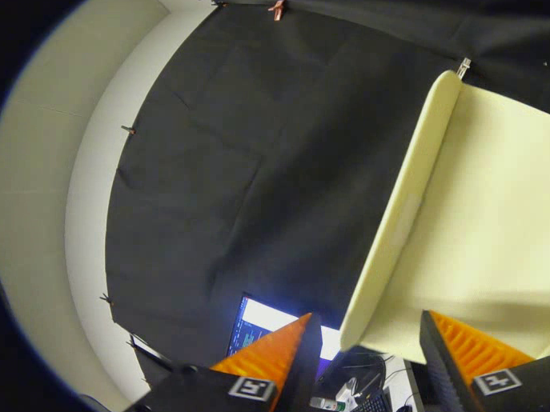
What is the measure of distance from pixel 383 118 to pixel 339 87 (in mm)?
193

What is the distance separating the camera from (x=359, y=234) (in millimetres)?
746

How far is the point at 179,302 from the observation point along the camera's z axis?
38.89 inches

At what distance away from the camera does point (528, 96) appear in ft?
1.586

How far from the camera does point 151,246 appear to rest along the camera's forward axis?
3.351 ft

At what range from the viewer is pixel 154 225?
101.7 centimetres

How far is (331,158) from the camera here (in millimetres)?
774

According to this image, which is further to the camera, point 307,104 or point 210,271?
point 210,271

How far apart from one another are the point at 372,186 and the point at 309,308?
1.641 ft

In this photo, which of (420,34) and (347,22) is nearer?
(420,34)

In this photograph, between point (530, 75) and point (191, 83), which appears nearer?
point (530, 75)

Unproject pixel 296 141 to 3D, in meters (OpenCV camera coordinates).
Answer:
(0.059, -0.234, 0.813)

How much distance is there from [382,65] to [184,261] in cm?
106.9

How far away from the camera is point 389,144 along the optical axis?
707 mm

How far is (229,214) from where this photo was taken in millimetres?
905

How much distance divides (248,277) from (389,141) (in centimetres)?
69.0

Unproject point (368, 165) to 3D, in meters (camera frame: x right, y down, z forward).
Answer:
(0.271, -0.141, 0.733)
